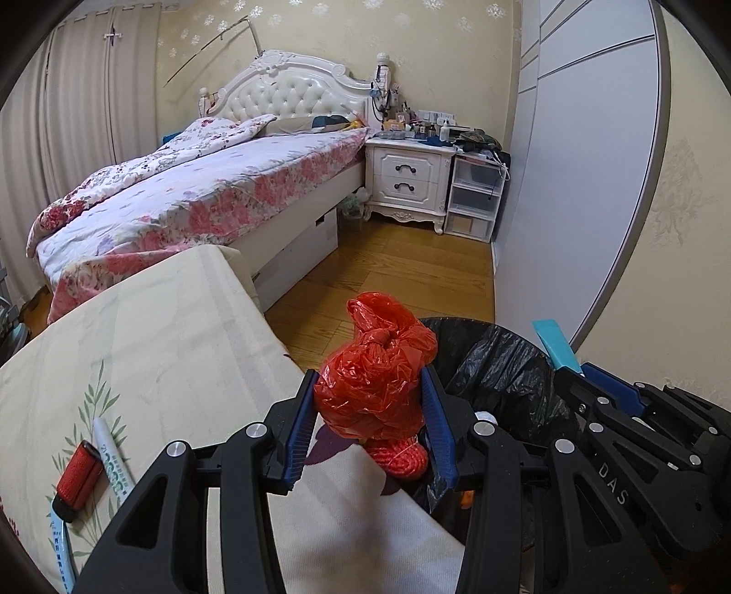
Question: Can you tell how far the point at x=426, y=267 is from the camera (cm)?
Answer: 143.9 cm, roughly.

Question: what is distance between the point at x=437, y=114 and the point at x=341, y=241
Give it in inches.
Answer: ~45.9 in

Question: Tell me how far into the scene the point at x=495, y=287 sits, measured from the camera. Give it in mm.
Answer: 1312 mm, roughly.

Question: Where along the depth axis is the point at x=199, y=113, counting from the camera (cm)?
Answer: The depth is 190.8 cm.

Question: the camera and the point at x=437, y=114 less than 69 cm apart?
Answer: No.

